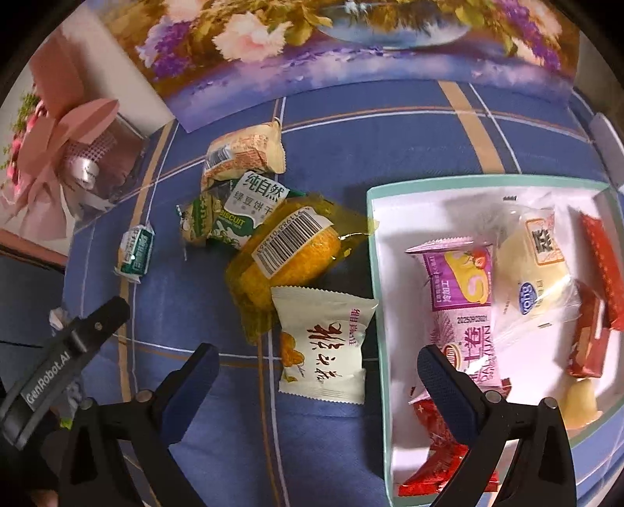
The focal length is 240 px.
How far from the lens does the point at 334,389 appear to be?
0.507ft

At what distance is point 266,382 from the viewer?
0.17 meters

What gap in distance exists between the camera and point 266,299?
5.99 inches

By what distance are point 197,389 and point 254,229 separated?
0.12 m

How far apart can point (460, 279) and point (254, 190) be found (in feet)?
0.52

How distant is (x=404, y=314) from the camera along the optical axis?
0.508 feet

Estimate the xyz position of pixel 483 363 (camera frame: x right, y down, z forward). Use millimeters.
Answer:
(94, 50, 104)

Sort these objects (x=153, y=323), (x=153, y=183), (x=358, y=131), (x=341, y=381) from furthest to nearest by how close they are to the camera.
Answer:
(x=153, y=183)
(x=153, y=323)
(x=358, y=131)
(x=341, y=381)

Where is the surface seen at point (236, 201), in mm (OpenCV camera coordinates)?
(-62, -56, 173)

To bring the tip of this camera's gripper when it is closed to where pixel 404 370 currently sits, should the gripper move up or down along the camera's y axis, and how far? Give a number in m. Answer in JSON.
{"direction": "down", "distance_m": 0.030}

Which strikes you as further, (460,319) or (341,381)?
(341,381)

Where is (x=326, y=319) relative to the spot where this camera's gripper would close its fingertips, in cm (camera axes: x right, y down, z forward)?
(0.5, -1.1, 0.4)

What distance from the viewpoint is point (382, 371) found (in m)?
0.13

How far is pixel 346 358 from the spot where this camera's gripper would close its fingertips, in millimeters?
26

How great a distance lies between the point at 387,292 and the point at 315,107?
213 mm

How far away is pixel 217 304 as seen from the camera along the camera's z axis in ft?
0.66

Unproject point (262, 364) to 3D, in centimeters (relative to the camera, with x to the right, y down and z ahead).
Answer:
(-4.3, 7.2, 17.9)

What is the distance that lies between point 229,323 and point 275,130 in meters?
0.18

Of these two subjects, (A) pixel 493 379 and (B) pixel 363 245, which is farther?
(B) pixel 363 245

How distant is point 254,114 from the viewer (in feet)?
0.80

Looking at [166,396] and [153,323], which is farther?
[153,323]

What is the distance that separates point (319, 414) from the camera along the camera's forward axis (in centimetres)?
15.9

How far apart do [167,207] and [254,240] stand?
0.18 m

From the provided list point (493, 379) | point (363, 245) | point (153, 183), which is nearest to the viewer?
point (493, 379)

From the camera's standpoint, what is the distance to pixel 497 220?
146 mm

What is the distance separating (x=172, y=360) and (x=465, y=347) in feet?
0.83

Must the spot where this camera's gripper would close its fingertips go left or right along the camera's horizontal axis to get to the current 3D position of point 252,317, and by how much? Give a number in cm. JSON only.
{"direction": "left", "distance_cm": 4.6}
